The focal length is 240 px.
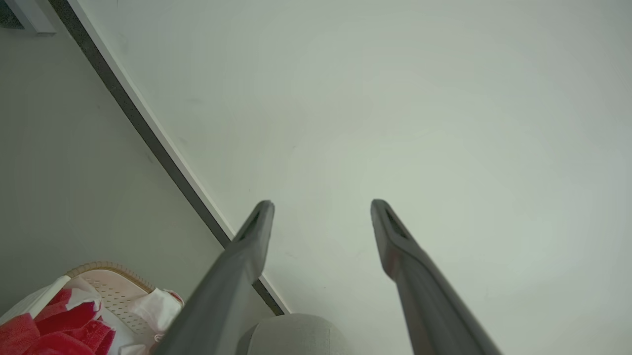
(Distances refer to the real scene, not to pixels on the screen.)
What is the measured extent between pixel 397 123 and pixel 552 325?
1.21 meters

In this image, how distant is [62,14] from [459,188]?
1074mm

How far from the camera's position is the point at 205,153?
0.66 m

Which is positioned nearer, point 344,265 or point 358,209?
point 358,209

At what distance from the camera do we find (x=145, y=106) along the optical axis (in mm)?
597

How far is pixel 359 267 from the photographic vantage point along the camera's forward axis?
0.86m

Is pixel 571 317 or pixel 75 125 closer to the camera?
pixel 75 125

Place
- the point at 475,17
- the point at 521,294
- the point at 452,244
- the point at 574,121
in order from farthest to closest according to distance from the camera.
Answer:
the point at 521,294
the point at 452,244
the point at 574,121
the point at 475,17

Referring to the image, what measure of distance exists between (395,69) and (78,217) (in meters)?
0.73

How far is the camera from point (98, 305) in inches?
15.01

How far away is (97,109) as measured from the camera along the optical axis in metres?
0.54

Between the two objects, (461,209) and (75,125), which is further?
(461,209)

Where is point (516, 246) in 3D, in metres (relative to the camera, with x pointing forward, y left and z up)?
(0.784, -0.673, -0.196)

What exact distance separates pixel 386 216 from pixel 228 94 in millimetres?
599

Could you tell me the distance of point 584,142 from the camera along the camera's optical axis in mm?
599

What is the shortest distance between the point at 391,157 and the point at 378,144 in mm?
53

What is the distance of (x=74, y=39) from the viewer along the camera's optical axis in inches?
20.34

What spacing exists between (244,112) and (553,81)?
0.75 meters

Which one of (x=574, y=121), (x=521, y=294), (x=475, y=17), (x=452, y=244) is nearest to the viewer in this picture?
(x=475, y=17)

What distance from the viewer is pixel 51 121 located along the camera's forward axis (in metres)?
0.44

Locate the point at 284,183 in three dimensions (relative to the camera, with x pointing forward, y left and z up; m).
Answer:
(0.701, 0.092, 0.016)

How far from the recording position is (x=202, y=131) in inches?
24.87

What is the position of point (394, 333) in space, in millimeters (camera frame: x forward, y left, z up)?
(1047, -347, -641)
